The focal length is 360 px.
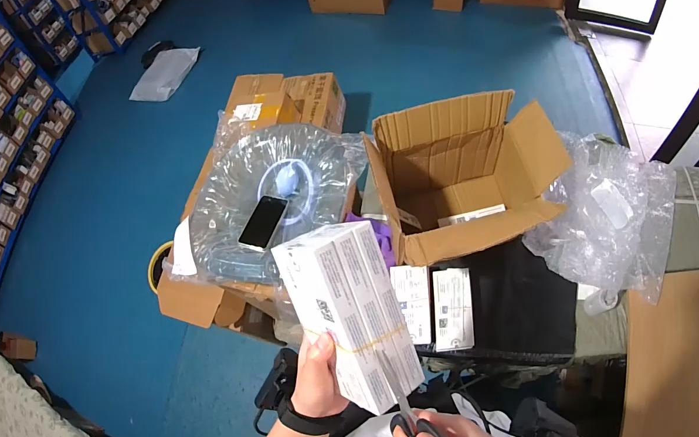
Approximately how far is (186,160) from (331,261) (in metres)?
2.053

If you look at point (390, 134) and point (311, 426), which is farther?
point (390, 134)

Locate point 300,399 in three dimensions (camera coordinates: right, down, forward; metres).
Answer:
(-0.043, 0.174, 0.310)

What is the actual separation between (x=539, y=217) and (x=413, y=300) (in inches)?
11.23

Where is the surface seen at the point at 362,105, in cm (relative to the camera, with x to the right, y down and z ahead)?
(7.9, -65.6, 204.3)

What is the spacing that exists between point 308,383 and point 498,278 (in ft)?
1.792

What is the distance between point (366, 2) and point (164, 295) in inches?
85.38

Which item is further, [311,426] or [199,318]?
[199,318]

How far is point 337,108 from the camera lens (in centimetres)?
148.8

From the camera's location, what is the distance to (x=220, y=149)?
830 mm

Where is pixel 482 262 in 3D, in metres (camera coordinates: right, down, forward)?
(0.283, 0.100, 0.738)

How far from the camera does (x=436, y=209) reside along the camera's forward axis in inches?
31.59

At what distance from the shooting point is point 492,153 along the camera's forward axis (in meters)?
0.752

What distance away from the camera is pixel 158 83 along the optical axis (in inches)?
83.68

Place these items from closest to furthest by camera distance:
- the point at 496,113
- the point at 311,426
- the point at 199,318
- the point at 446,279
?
the point at 311,426 → the point at 496,113 → the point at 446,279 → the point at 199,318

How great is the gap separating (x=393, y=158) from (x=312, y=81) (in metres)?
0.903

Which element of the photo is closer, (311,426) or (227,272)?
(311,426)

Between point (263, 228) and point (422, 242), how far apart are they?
389 millimetres

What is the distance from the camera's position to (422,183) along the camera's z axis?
0.788 m

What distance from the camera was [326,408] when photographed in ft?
1.039

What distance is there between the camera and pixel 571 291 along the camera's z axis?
0.673m

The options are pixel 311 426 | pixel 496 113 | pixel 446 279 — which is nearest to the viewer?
pixel 311 426

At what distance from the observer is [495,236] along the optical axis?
1.693ft
